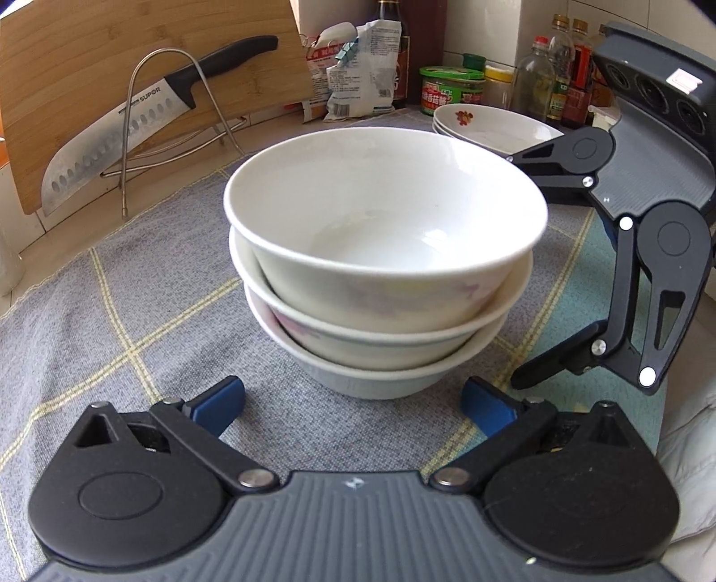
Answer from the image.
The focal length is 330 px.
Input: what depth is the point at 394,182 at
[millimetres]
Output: approx. 152 millimetres
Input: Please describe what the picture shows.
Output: The picture shows a stack of three white bowls on a grey cloth, with a black gripper in the foreground and a knife, a wooden board, packets and bottles in the background.
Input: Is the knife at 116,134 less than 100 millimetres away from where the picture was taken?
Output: no
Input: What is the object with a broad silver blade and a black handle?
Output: The object is a kitchen knife.
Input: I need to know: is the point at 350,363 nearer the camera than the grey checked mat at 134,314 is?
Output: yes
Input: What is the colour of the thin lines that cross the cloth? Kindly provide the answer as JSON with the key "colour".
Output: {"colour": "yellow"}
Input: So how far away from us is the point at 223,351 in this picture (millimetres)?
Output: approx. 166 millimetres
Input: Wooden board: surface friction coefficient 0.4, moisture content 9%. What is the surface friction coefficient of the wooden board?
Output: The surface friction coefficient of the wooden board is 0.4.
